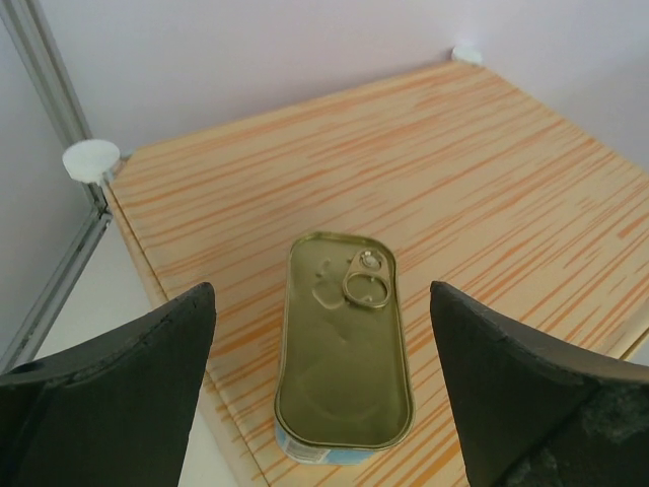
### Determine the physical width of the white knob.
Approx. 3.8 centimeters.

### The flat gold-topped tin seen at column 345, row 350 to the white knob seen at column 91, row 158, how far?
Approx. 22.4 centimeters.

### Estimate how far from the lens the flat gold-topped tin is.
Approx. 16.7 centimeters.

